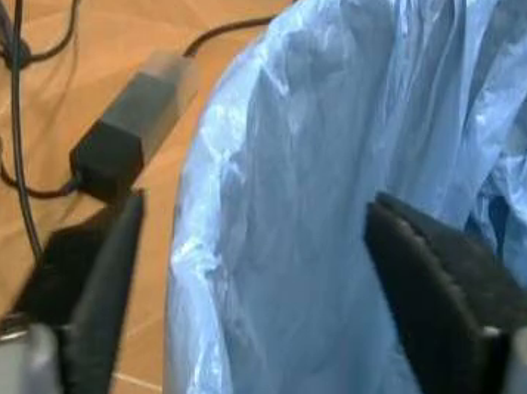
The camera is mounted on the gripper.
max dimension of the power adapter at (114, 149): 0.17 m
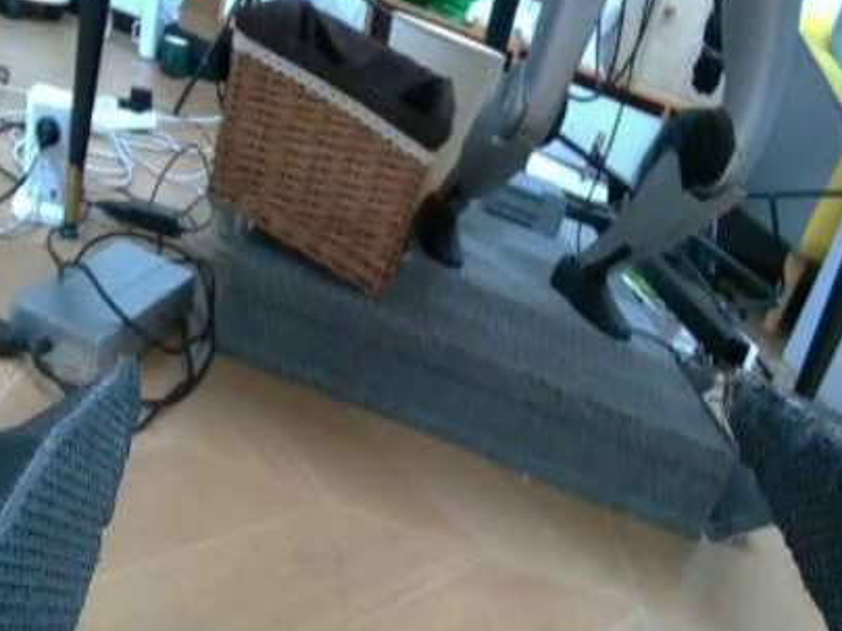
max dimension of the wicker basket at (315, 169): 0.28 m
